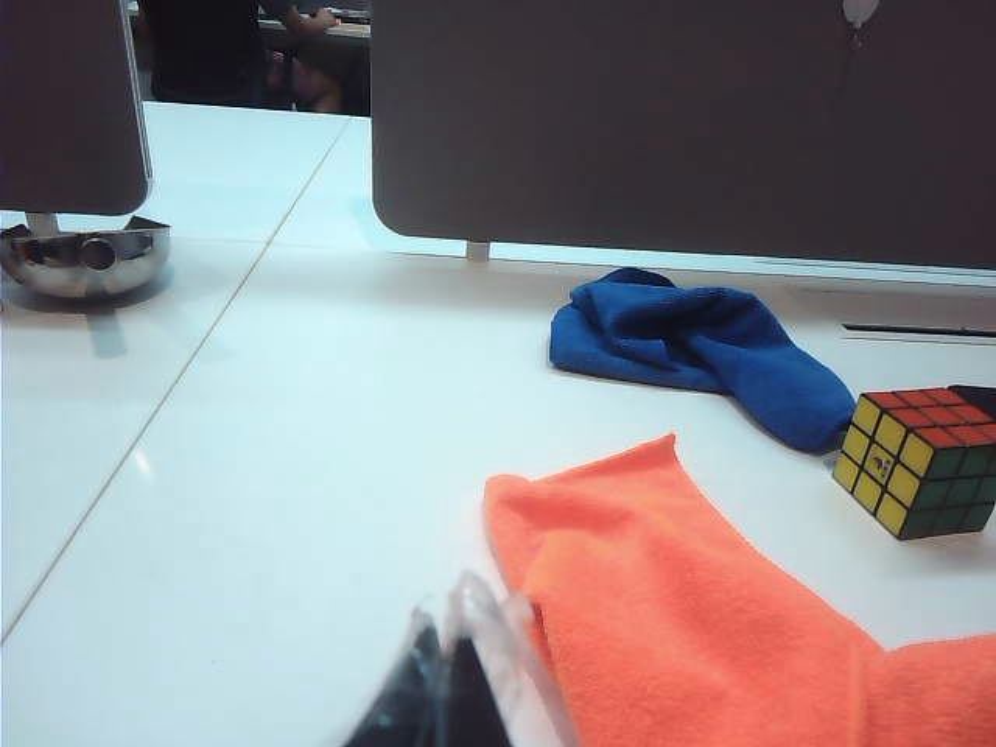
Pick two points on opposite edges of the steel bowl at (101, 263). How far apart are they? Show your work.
True span: about 4.7 cm
Edges: (83, 232), (88, 297)
Span in pixels = sqrt((88 - 83)^2 + (297 - 232)^2) = 65 px
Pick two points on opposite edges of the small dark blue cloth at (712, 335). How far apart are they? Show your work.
True span: about 7.9 cm
Edges: (695, 387), (729, 288)
Span in pixels = sqrt((729 - 695)^2 + (387 - 288)^2) = 105 px
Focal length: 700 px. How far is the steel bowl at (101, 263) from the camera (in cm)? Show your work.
Depth = focal length * true span / span in pixels = 700 * 4.7 / 65 = 50.6 cm
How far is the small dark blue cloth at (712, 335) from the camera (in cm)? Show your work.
Depth = focal length * true span / span in pixels = 700 * 7.9 / 105 = 52.7 cm
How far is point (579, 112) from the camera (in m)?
0.630
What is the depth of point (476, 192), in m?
0.658
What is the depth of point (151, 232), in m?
0.541
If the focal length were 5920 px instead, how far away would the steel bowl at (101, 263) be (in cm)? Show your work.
Depth = focal length * true span / span in pixels = 5920 * 4.7 / 65 = 428.1 cm
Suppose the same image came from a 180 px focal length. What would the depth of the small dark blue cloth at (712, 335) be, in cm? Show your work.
Depth = focal length * true span / span in pixels = 180 * 7.9 / 105 = 13.5 cm
